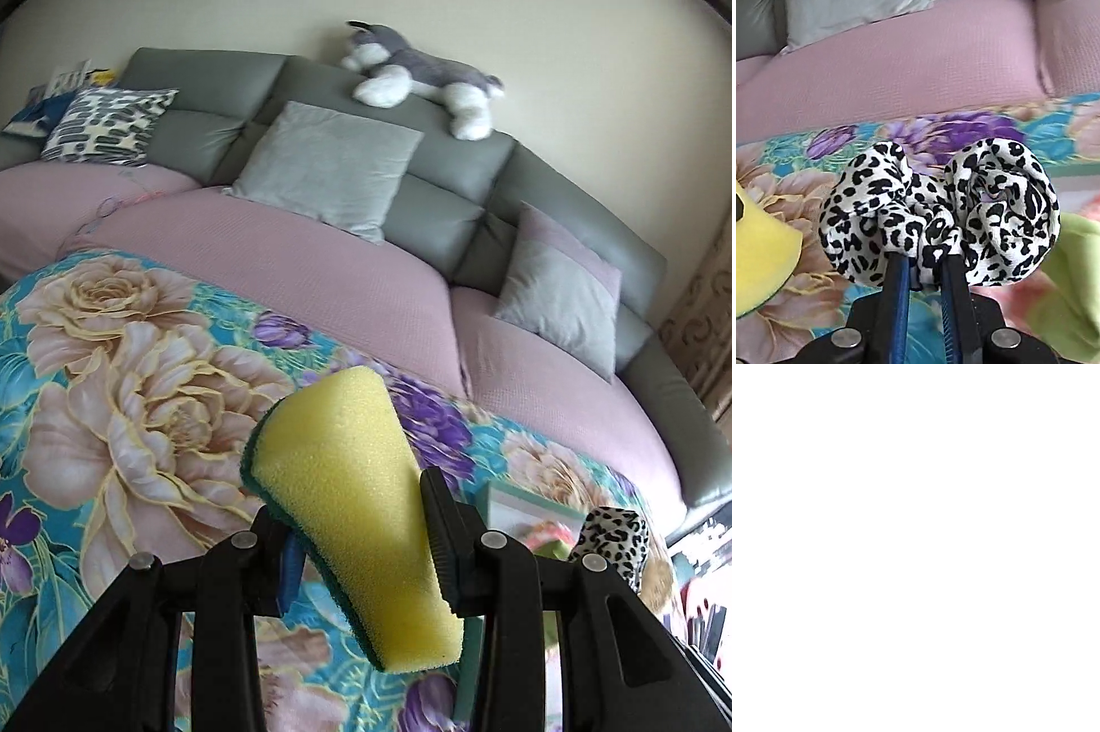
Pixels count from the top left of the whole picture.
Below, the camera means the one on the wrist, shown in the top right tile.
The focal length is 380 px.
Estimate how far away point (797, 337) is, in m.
0.286
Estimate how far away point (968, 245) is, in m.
0.128
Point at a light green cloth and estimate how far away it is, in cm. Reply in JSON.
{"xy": [1092, 285], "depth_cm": 16.8}
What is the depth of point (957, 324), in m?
0.087
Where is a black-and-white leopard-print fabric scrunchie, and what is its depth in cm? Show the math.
Location: (938, 217)
Edges: (819, 216), (1059, 209)
Size in pixels = sqrt((1059 - 819)**2 + (216 - 209)**2) = 240 px
Actual size ~ 8.7 cm
Distance = focal length * actual size / size in pixels = 380 * 8.7 / 240 = 13.8 cm
